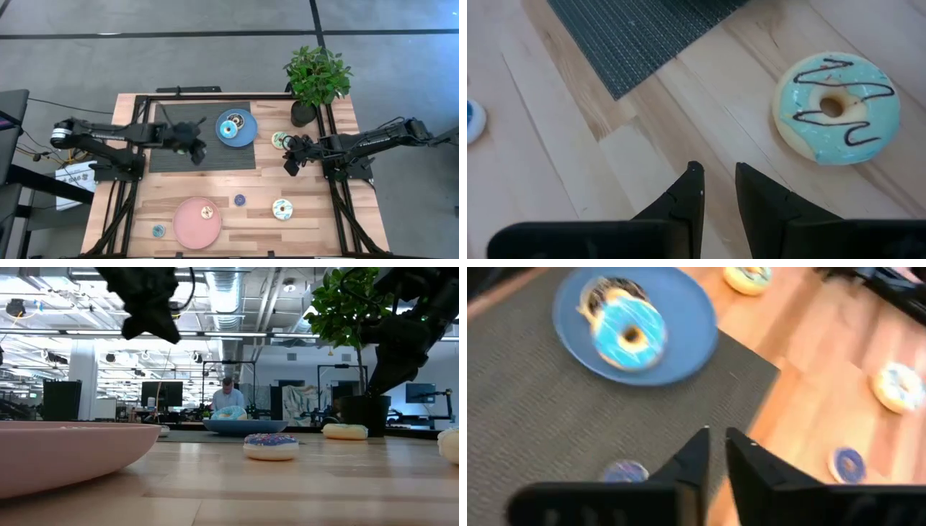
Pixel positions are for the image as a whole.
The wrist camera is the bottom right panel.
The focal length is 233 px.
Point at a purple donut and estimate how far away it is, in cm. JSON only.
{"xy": [626, 472], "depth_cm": 24.4}
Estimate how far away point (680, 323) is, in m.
0.340
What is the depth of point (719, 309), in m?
0.385
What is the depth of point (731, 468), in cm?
9.1
